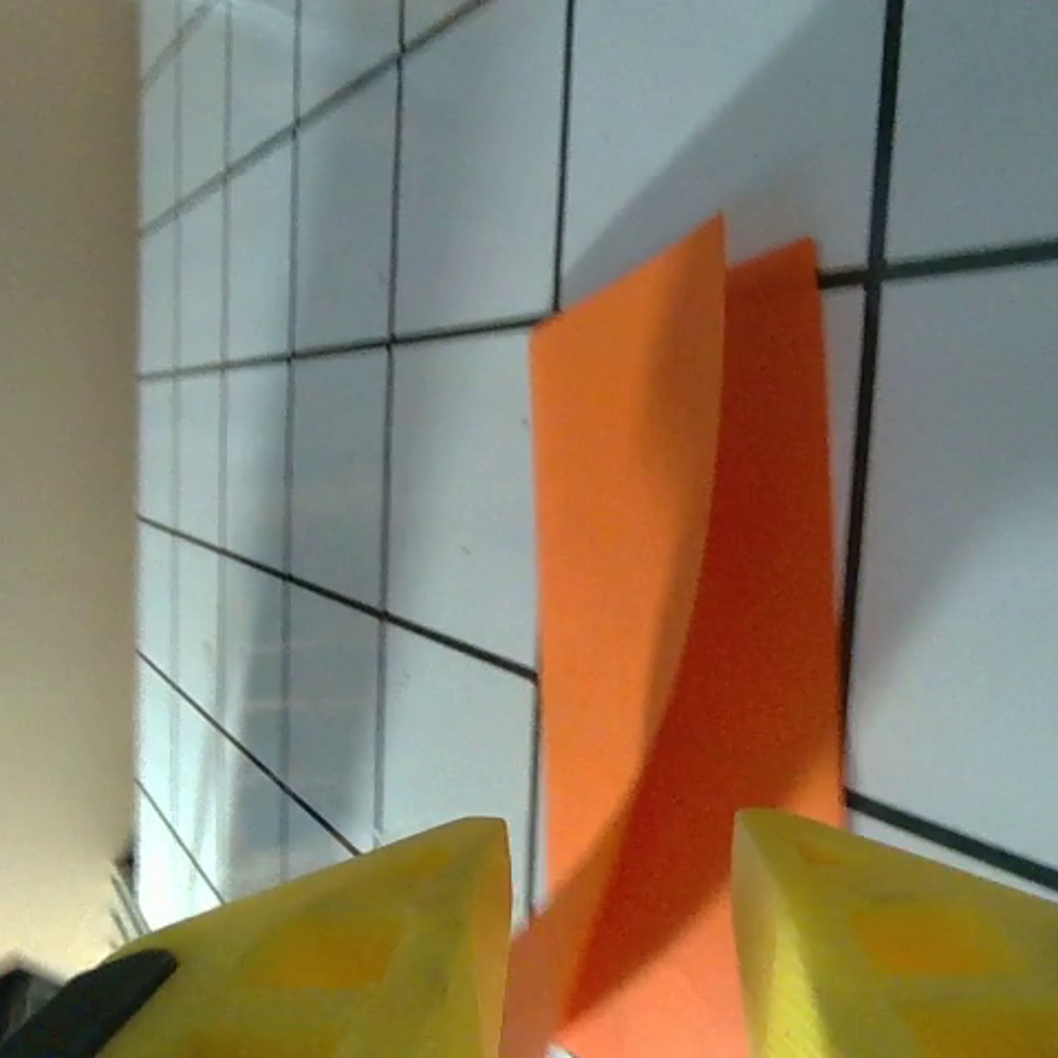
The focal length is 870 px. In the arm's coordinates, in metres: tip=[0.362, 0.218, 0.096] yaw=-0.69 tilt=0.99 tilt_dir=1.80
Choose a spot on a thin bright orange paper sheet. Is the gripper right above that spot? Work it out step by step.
Thin bright orange paper sheet: at (691, 640)
Going straight down, the gripper lands at: (997, 756)
Gap right in the image ≈ -0.070 m
Gap up in the image ≈ 0.019 m
Image right, in the arm's axes = (cos(yaw), sin(yaw)) = (cos(-0.69), sin(-0.69)) = (0.771, -0.637)
Image up, in the arm's axes = (-sin(yaw), cos(yaw)) = (0.637, 0.771)
Move = gap right · image right + gap up · image up = -0.070 · (0.771, -0.637) + 0.019 · (0.637, 0.771) = (-0.042, 0.059) m
Goal = tip + move = (0.362, 0.218) + (-0.042, 0.059) = (0.320, 0.277) m
Length of the move = √((-0.042)² + 0.059²) = 0.072 m
Lined up (within 0.02 m)? 0.072 ≥ 0.02, so no
